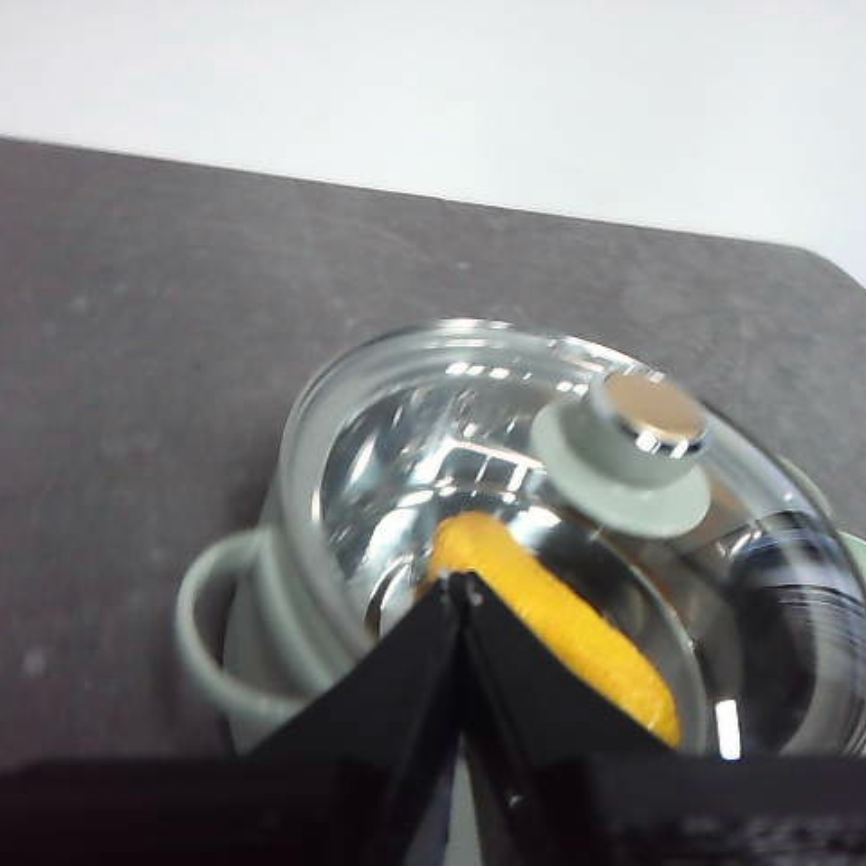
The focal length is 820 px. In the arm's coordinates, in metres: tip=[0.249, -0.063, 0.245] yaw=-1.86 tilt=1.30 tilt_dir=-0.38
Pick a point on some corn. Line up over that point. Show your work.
Corn: at (554, 619)
Spot straight below the gripper: below the picture
Offset right in the picture ≈ 0.086 m
Offset up in the picture ≈ 0.137 m
Picture right, in the arm's axes = (cos(yaw), sin(yaw)) = (cos(-1.86), sin(-1.86)) = (-0.285, -0.958)
Picture up, in the arm's axes = (-sin(yaw), cos(yaw)) = (0.958, -0.285)
Move = offset right · picture right + offset up · picture up = 0.086 · (-0.285, -0.958) + 0.137 · (0.958, -0.285) = (0.107, -0.121) m
Target = tip + move = (0.249, -0.063) + (0.107, -0.121) = (0.356, -0.184) m
Length of the move = √(0.107² + (-0.121)²) = 0.162 m
Lined up before the move (within 0.02 m)? 0.162 ≥ 0.02, so no
